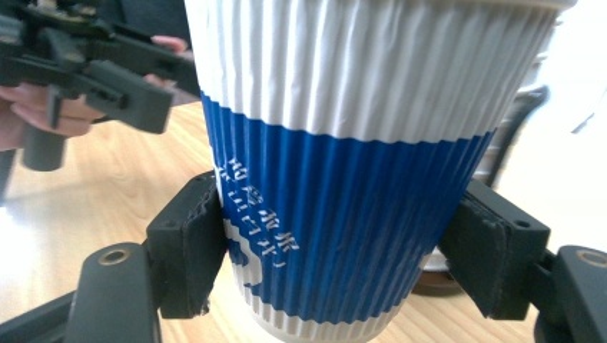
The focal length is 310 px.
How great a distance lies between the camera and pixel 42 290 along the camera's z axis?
8.08 inches

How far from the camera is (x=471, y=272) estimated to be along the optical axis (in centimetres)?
7.5

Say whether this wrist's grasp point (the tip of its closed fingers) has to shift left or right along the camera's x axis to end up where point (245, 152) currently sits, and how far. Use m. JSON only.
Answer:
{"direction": "left", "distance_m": 0.019}

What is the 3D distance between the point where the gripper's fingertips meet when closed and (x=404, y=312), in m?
0.124

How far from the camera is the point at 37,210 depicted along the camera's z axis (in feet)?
0.903

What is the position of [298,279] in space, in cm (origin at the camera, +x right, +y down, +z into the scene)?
(-0.1, 2.4, 6.9)

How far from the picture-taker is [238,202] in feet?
0.211

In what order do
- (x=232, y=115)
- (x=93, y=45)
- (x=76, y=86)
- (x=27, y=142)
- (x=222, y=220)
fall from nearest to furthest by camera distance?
1. (x=232, y=115)
2. (x=222, y=220)
3. (x=76, y=86)
4. (x=93, y=45)
5. (x=27, y=142)

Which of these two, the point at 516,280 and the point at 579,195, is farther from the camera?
the point at 579,195

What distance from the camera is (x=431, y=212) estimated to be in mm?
62

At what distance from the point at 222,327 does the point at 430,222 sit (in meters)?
0.162

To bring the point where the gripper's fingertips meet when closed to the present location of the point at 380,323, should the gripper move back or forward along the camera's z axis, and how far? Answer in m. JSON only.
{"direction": "back", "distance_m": 0.028}

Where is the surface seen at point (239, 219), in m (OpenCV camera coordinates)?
(-0.013, 0.010, 0.067)

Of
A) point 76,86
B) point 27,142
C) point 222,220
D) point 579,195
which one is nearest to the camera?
point 222,220

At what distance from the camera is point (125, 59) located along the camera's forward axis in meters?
0.206

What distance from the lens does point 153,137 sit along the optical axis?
1.302ft

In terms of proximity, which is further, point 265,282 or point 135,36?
point 135,36

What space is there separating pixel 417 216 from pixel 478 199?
2.7cm

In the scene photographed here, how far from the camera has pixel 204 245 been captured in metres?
0.071

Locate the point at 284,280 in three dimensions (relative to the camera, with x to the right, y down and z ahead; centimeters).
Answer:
(-0.4, 2.5, 7.1)

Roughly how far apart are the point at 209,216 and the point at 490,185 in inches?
5.81

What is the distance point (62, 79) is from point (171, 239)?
0.412 feet

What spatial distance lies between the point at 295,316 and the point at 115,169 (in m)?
0.327

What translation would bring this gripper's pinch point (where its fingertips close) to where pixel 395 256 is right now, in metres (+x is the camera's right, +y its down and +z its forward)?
(0.011, 0.010, -0.046)

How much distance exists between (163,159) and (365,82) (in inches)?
13.70

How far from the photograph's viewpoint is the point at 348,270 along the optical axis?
0.215 ft

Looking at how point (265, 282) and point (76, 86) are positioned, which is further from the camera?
point (76, 86)
